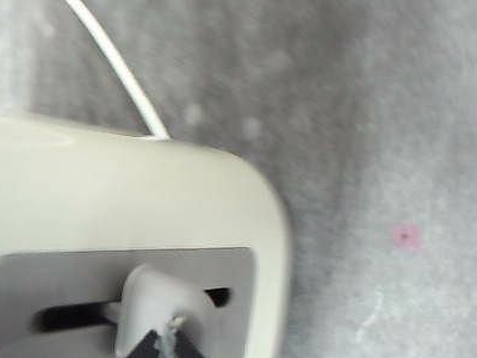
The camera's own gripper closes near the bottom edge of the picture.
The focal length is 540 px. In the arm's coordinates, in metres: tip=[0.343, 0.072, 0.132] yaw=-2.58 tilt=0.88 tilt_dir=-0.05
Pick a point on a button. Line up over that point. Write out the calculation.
Button: pixel (158, 301)
Spot straight below the gripper: (209, 337)
Gap right in the image ≈ -0.009 m
Gap up in the image ≈ 0.009 m
Image right, in the arm's axes = (cos(yaw), sin(yaw)) = (cos(-2.58), sin(-2.58)) = (-0.846, -0.533)
Image up, in the arm's axes = (-sin(yaw), cos(yaw)) = (0.533, -0.846)
Move = gap right * image right + gap up * image up = -0.009 * (-0.846, -0.533) + 0.009 * (0.533, -0.846) = (0.012, -0.003) m
Target = tip + move = (0.343, 0.072) + (0.012, -0.003) = (0.355, 0.069) m
Length of the move = sqrt(0.012^2 + (-0.003)^2) = 0.012 m
Lined up already (within 0.02 m)? 0.012 < 0.02, so yes
